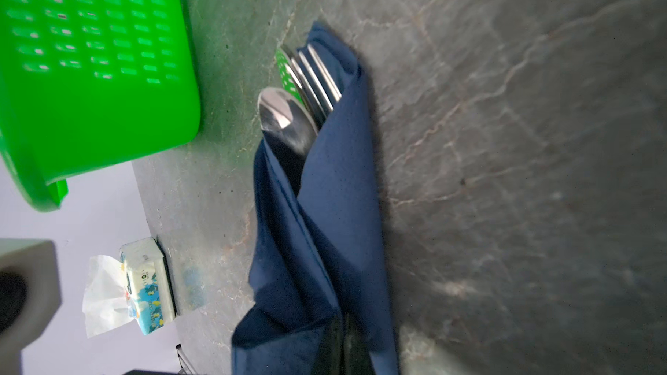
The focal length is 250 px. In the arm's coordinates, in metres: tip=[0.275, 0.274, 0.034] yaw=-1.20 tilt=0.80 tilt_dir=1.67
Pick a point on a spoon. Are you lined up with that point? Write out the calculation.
Spoon: at (284, 118)
Spot straight below the gripper: (349, 321)
Offset right in the picture ≈ -0.040 m
Offset up in the picture ≈ 0.074 m
Picture right, in the arm's axes = (cos(yaw), sin(yaw)) = (cos(-1.20), sin(-1.20)) = (0.362, -0.932)
Picture up, in the arm's axes = (-sin(yaw), cos(yaw)) = (0.932, 0.362)
Move = offset right × picture right + offset up × picture up = -0.040 × (0.362, -0.932) + 0.074 × (0.932, 0.362) = (0.054, 0.064) m
New position = tip + move = (0.275, 0.274) + (0.054, 0.064) = (0.329, 0.338) m
Length of the move = √(0.054² + 0.064²) = 0.084 m
Lined up (within 0.02 m)? 0.084 ≥ 0.02, so no
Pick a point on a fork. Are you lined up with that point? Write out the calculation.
Fork: at (318, 78)
Spot straight below the gripper: (349, 321)
Offset right in the picture ≈ -0.025 m
Offset up in the picture ≈ 0.087 m
Picture right, in the arm's axes = (cos(yaw), sin(yaw)) = (cos(-1.20), sin(-1.20)) = (0.362, -0.932)
Picture up, in the arm's axes = (-sin(yaw), cos(yaw)) = (0.932, 0.362)
Move = offset right × picture right + offset up × picture up = -0.025 × (0.362, -0.932) + 0.087 × (0.932, 0.362) = (0.072, 0.055) m
New position = tip + move = (0.275, 0.274) + (0.072, 0.055) = (0.347, 0.329) m
Length of the move = √(0.072² + 0.055²) = 0.091 m
Lined up (within 0.02 m)? 0.091 ≥ 0.02, so no
